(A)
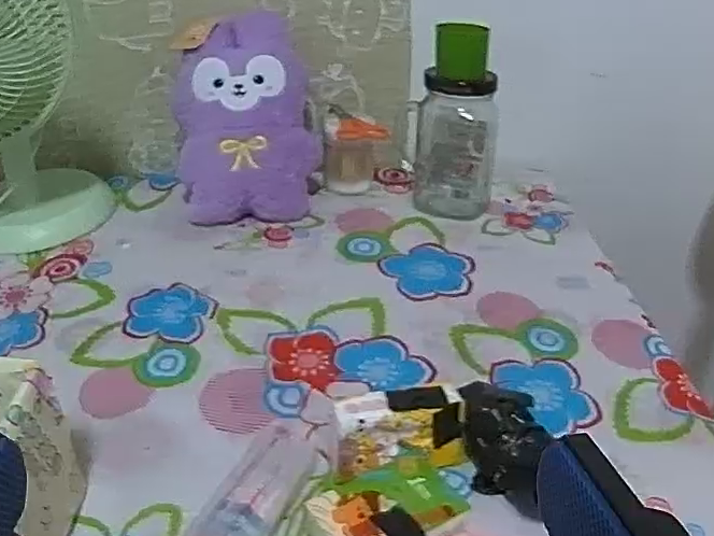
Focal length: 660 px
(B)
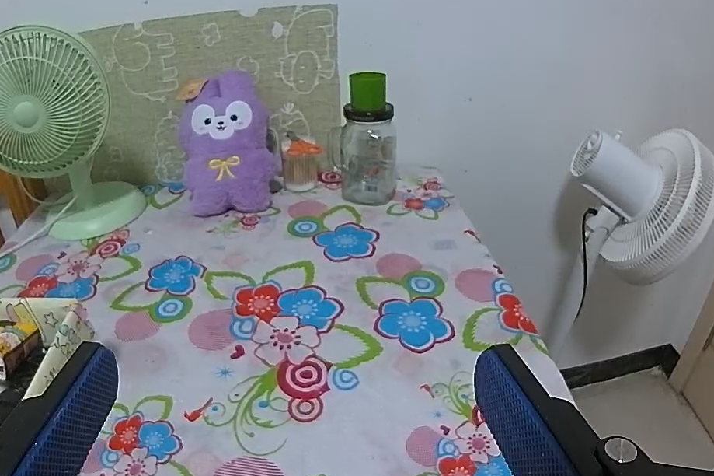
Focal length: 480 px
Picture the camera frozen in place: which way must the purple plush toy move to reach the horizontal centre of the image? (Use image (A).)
Right.
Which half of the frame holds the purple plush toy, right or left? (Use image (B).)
Left.
